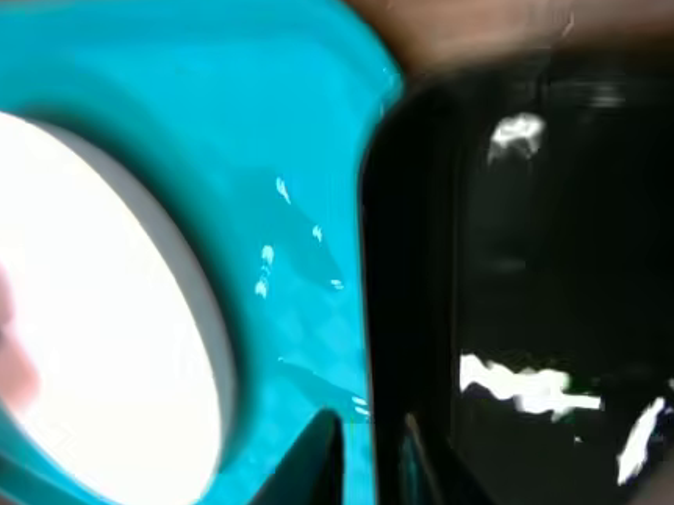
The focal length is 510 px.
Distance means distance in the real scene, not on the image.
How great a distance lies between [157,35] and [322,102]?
61mm

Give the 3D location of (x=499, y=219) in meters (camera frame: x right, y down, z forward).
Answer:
(0.040, -0.008, 0.122)

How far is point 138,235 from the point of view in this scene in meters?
0.192

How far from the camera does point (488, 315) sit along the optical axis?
13.4 cm

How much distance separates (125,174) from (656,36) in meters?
0.172

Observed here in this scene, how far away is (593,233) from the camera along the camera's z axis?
0.367 feet

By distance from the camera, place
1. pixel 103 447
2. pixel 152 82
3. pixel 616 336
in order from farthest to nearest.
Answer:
pixel 103 447 → pixel 152 82 → pixel 616 336

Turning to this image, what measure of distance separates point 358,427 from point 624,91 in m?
0.134

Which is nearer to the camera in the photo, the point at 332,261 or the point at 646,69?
the point at 646,69

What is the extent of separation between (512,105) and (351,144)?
0.154 ft

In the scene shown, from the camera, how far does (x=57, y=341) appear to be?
26.4 centimetres

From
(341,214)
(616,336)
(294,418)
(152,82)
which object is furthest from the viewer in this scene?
(294,418)

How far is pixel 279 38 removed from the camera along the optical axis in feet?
0.454

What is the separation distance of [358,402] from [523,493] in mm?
59

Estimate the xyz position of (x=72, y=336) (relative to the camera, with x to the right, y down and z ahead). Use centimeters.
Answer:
(-12.8, 4.1, 25.5)

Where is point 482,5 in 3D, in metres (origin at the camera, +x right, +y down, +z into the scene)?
(0.033, -0.056, 0.113)

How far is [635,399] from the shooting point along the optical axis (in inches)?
4.76

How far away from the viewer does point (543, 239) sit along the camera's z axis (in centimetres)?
11.8

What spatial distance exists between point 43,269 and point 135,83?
11.9 centimetres

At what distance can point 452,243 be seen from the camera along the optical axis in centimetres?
12.9

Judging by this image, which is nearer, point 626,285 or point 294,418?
point 626,285

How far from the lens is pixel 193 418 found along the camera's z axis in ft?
0.732

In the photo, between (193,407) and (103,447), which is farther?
(103,447)
